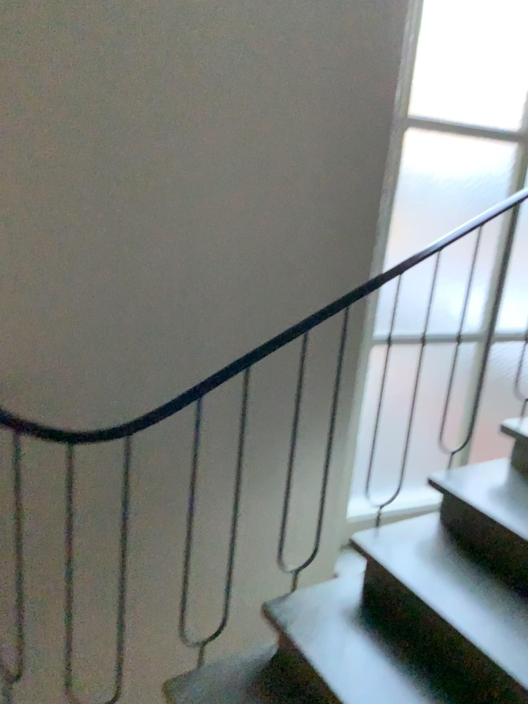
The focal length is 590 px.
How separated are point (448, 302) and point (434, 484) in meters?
0.62

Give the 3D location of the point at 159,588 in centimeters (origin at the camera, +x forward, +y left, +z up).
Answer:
(210, 37, -87)

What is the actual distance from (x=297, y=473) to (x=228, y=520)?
0.30 m

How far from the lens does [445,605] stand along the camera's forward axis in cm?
167

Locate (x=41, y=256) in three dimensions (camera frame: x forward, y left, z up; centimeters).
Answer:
(162, 61, 24)

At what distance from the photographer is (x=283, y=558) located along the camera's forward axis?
2258 mm

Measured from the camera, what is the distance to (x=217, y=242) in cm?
181

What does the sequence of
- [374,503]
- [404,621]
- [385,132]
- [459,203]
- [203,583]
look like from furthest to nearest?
[374,503]
[459,203]
[203,583]
[385,132]
[404,621]

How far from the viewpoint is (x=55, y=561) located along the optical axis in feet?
6.18

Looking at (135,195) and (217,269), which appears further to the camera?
(217,269)

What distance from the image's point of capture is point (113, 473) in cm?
189

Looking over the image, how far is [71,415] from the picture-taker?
5.84ft

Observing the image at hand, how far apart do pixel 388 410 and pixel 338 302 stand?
0.97 meters

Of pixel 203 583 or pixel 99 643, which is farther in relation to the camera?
pixel 203 583

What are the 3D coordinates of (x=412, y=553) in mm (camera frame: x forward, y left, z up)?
(1923, -488, -680)

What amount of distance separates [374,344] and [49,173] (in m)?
1.07

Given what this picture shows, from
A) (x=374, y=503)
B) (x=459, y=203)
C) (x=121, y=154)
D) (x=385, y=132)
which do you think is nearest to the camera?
(x=121, y=154)

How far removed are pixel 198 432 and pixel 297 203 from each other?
0.81m

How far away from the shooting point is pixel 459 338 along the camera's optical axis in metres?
1.95

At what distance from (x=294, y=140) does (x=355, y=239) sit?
1.28 ft

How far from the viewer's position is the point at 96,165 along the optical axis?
161 cm

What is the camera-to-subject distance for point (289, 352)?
6.53ft
